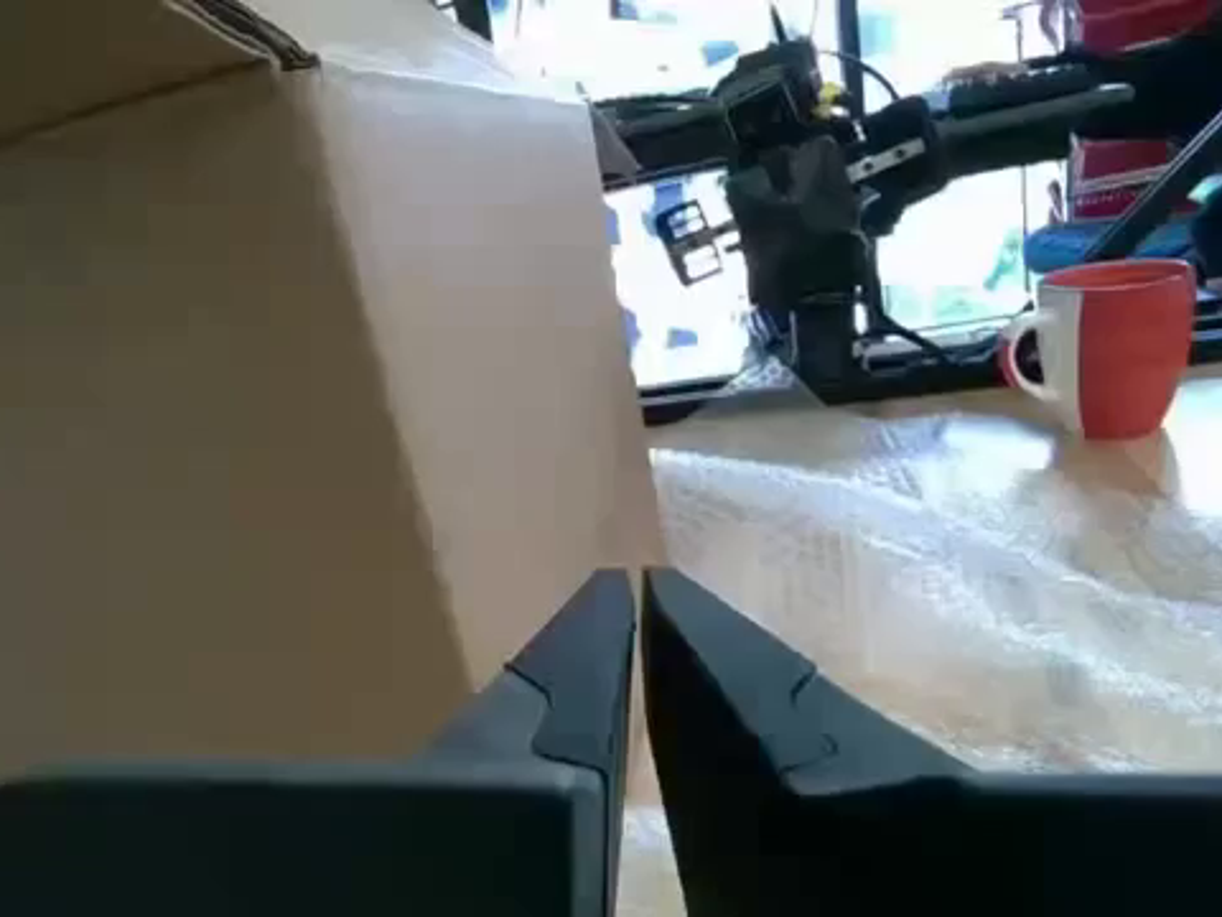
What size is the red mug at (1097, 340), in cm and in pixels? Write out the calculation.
Real size ≈ 11.5 cm
Endpoints: (1097, 266), (1097, 436)
Size in pixels = 436 - 266 = 170 px
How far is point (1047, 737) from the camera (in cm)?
31.1
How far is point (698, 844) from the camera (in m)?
0.081
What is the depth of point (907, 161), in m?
0.533
